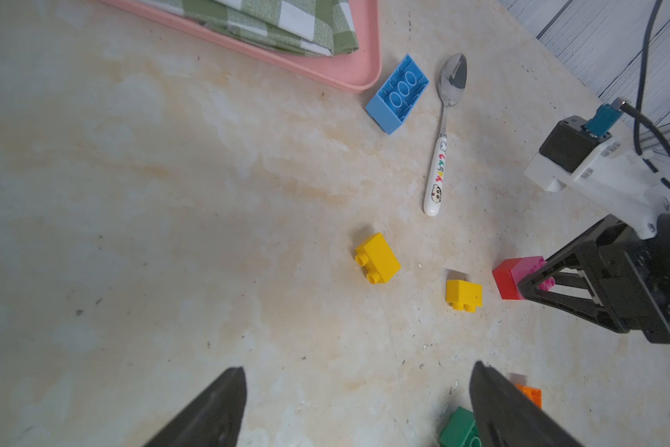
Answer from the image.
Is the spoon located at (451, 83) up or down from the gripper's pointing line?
up
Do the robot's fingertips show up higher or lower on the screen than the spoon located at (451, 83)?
lower
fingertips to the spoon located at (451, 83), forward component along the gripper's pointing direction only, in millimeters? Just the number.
257
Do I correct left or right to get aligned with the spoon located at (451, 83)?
right
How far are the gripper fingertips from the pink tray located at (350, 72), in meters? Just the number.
0.223
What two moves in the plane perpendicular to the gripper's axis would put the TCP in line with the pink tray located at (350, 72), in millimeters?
2 left, 98 up
